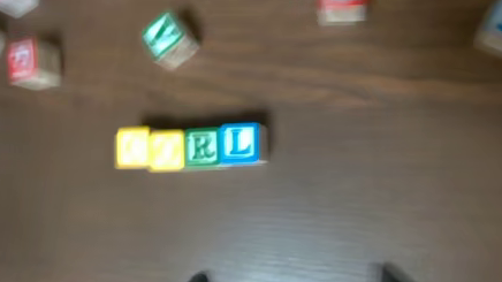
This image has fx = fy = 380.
What distance is the plain-looking yellow block located at (167, 139) from the camera at, in cm? About 30.1 cm.
Find the true width of the green block located at (203, 145). Use cm. About 2.8 cm.
If I'm looking through this camera, how far away is the green block located at (203, 145), in cm? About 29.5 cm.
